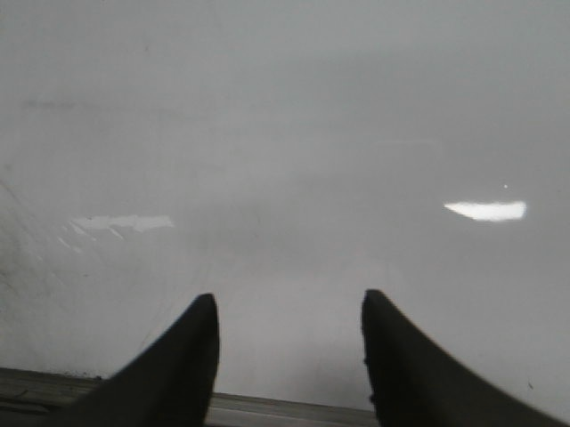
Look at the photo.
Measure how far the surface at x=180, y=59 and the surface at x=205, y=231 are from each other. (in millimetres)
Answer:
Close to 101 mm.
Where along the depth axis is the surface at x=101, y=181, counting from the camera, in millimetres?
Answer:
The camera is 274 mm from the surface at x=101, y=181.
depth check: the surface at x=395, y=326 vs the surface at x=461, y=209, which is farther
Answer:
Probably the surface at x=461, y=209.
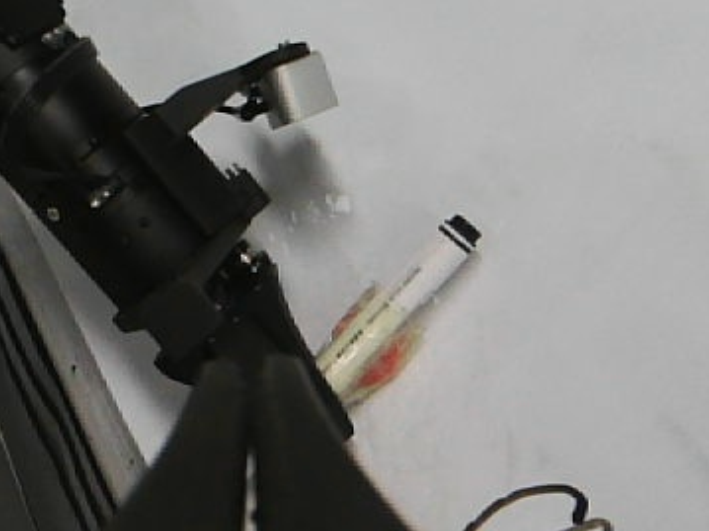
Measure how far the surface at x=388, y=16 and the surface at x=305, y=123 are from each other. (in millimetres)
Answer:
Close to 61 mm.
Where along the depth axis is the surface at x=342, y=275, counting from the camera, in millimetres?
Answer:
The camera is 411 mm from the surface at x=342, y=275.
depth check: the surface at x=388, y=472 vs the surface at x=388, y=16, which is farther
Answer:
Probably the surface at x=388, y=16.
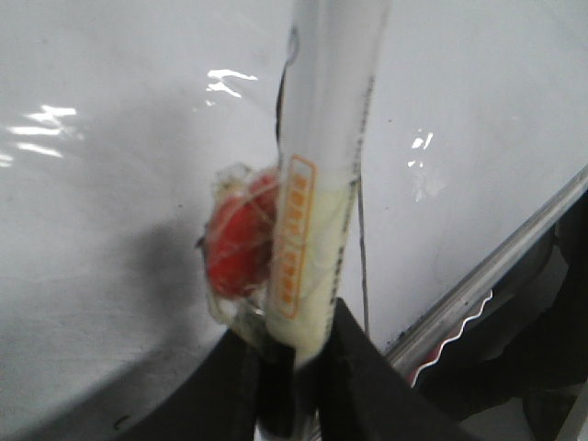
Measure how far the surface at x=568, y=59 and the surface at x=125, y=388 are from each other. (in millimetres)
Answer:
Close to 340 mm.
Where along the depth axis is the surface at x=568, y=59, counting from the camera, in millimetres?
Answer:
The camera is 318 mm from the surface at x=568, y=59.
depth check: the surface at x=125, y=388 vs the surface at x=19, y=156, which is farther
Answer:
Probably the surface at x=125, y=388.
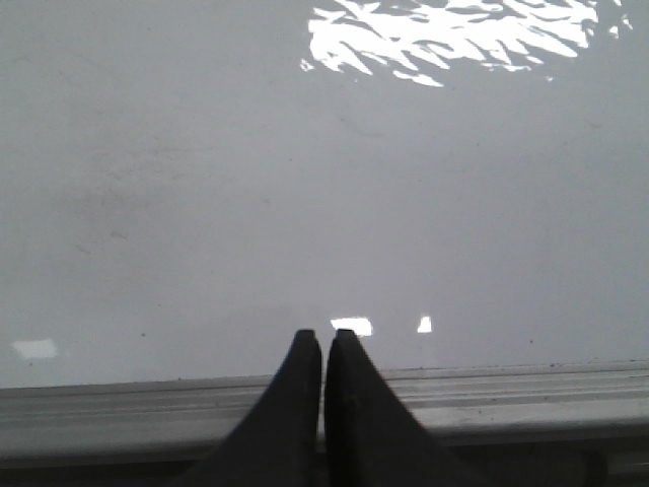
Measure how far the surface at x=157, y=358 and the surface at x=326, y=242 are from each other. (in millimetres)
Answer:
Close to 64 mm.
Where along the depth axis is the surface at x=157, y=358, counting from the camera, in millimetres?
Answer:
The camera is 156 mm from the surface at x=157, y=358.
